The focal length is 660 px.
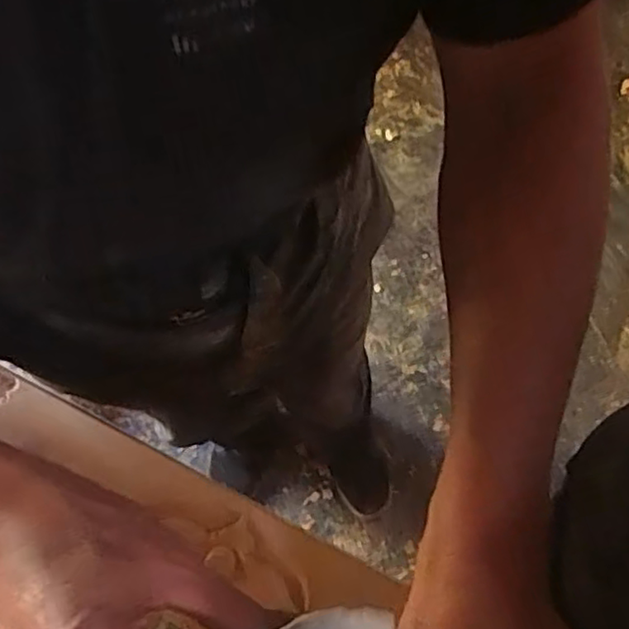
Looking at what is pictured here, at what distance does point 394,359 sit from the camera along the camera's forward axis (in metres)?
1.51

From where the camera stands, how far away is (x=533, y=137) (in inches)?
12.49

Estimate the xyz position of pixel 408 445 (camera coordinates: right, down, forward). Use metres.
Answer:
(0.213, 0.295, 1.412)

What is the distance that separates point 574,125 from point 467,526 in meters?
0.19

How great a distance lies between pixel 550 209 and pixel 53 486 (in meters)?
0.25

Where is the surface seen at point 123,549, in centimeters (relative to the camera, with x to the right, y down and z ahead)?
(-7.4, 9.5, 26.3)

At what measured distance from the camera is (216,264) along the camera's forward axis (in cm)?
40.2

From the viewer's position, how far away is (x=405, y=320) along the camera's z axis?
1.54 meters

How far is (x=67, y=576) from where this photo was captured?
0.25 meters

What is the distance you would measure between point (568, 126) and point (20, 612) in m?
0.31

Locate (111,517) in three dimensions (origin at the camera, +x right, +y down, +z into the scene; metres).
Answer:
(-0.081, 0.085, 0.273)

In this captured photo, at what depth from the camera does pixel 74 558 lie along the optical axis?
254 mm

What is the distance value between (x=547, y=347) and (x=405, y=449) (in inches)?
44.94

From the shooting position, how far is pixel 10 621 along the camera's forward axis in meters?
0.25

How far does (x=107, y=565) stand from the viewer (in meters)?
0.25

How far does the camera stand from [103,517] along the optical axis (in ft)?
0.89
